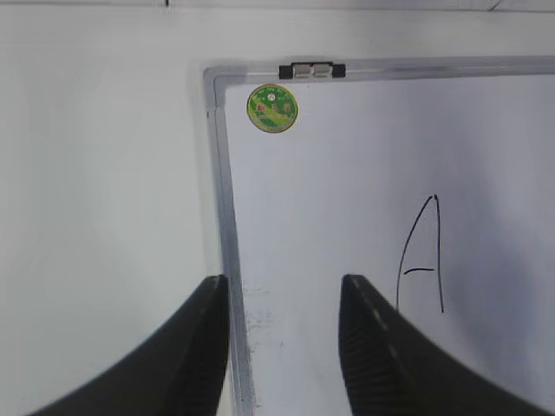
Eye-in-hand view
From the lens, the spot at pixel [6, 185] is about 39.2 centimeters away.
The camera depth at the spot at pixel [89, 244] is 39.5 centimeters.
The spot at pixel [274, 321] appears at a camera distance of 40.4 centimeters.
The distance from the camera to the spot at pixel [264, 189] comes out to 42.8 centimeters.
